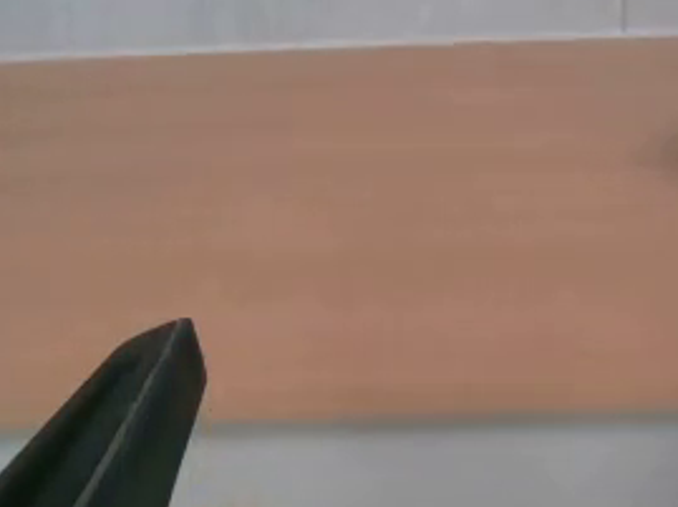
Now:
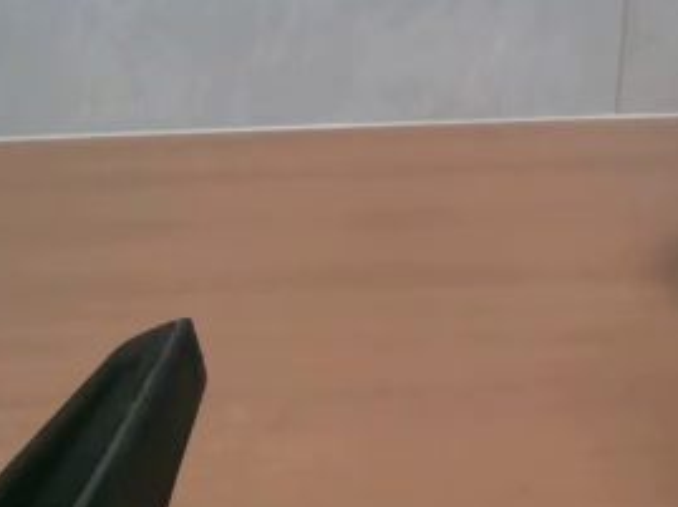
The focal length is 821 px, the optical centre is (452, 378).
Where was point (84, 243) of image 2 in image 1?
[52, 144]
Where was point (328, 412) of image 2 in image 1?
[308, 282]
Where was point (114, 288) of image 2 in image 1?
[81, 180]
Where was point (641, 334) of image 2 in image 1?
[654, 211]
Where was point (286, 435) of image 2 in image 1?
[259, 302]
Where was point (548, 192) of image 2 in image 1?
[550, 96]
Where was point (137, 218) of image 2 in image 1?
[110, 122]
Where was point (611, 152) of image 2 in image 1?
[616, 64]
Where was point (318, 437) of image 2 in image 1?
[296, 304]
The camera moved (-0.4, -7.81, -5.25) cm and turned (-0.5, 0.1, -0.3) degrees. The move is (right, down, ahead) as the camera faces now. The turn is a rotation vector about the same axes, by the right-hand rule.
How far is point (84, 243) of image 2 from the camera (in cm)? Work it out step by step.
Same point in image 1: (52, 144)
Lens distortion: small
Without the rotation = (52, 144) rotated by (0.5, -0.1, 0.3) degrees = (50, 134)
Disparity in y = 134 - 243 = -109 px
Pixels from centre = 134 - 378 = -244 px
Depth = (focal length · move down - pixels from centre · move ahead) / disparity = (821 · (-7.81) - (-244) · (-5.25)) / (-109) = (-6412.01 - 1281) / (-109) = -7693.01 / (-109) = 70.6 cm
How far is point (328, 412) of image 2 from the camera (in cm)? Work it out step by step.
Same point in image 1: (308, 282)
Lens distortion: small
Without the rotation = (308, 282) rotated by (0.5, -0.1, 0.3) degrees = (307, 274)
Disparity in y = 274 - 412 = -138 px
Pixels from centre = 274 - 378 = -104 px
Depth = (focal length · move down - pixels from centre · move ahead) / disparity = (821 · (-7.81) - (-104) · (-5.25)) / (-138) = (-6412.01 - 546) / (-138) = -6958.01 / (-138) = 50.4 cm
